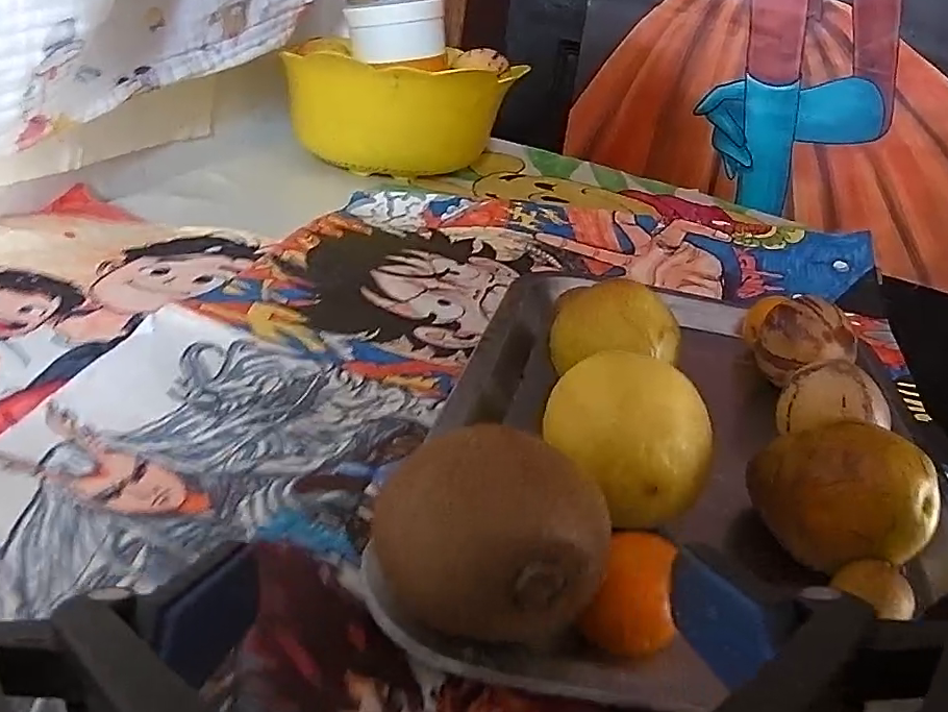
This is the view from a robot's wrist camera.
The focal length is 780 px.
Operator: how wide is the brown kiwi located at <489, 529>, more than 40 mm?
a: Yes
b: No
Robot: a
Operator: Is it the metal tray located at <506, 383> or the brown kiwi located at <489, 529> that's closer to the camera?
a: the metal tray
b: the brown kiwi
Robot: b
Operator: Range to the orange skirt?
a: 899 mm
b: 596 mm
c: 1356 mm
d: 2045 mm
Robot: a
